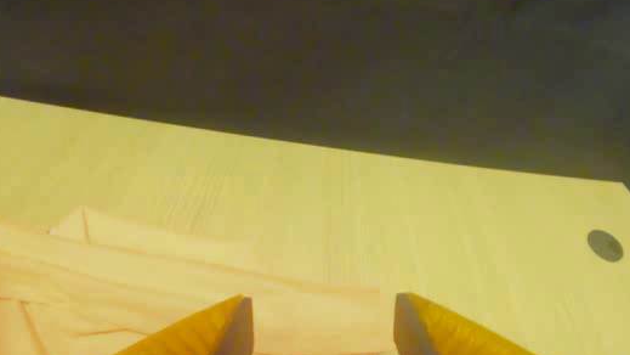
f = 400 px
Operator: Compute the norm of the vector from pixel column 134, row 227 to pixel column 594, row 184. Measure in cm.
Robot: 56 cm
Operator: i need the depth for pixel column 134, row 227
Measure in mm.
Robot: 285 mm
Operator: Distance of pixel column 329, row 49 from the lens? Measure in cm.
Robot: 37 cm
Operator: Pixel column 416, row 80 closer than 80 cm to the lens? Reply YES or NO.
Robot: YES
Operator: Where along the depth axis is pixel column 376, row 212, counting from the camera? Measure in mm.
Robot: 355 mm
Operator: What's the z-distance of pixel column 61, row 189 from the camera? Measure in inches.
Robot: 12 in
